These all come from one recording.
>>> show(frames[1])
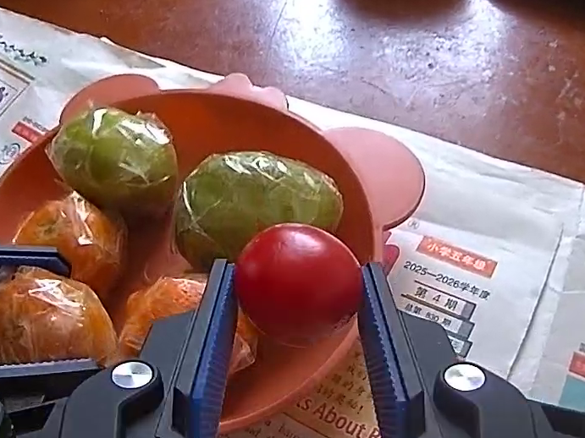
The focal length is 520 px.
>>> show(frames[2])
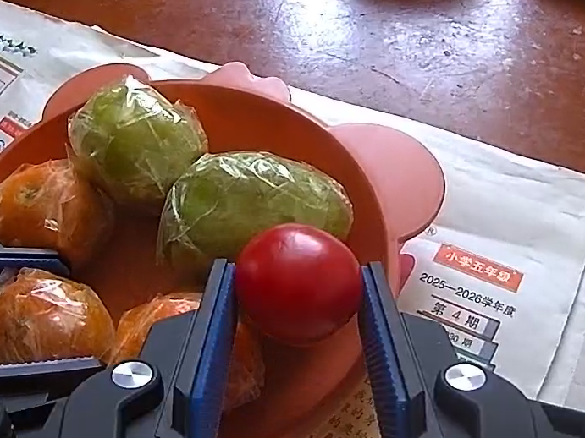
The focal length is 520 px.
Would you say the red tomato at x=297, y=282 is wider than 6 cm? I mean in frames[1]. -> no
